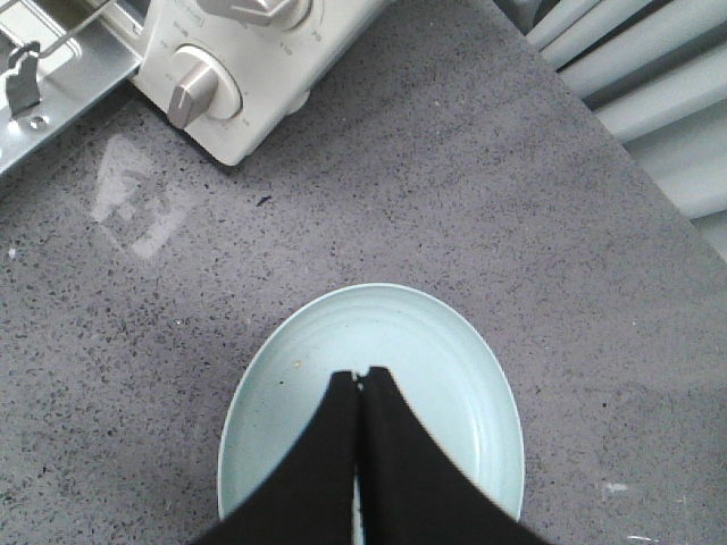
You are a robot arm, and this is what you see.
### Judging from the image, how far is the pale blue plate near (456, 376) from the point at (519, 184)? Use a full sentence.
Taking depth into account, the pale blue plate near (456, 376) and the point at (519, 184) are 186 millimetres apart.

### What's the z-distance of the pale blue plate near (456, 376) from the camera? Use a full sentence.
The depth at the pale blue plate near (456, 376) is 382 millimetres.

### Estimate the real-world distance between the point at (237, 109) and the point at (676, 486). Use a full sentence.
The estimated distance from the point at (676, 486) to the point at (237, 109) is 477 millimetres.

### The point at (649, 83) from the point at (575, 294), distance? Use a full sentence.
Going straight from the point at (649, 83) to the point at (575, 294) covers 208 millimetres.

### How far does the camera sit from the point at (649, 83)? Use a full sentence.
The point at (649, 83) has a depth from the camera of 510 millimetres.

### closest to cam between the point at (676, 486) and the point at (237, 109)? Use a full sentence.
Of the two, the point at (676, 486) and the point at (237, 109), the one nearest the camera is the point at (237, 109).

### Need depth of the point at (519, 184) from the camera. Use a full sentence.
The point at (519, 184) is at a depth of 476 millimetres.

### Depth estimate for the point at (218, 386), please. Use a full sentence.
Measured from the camera, the point at (218, 386) is 306 millimetres away.

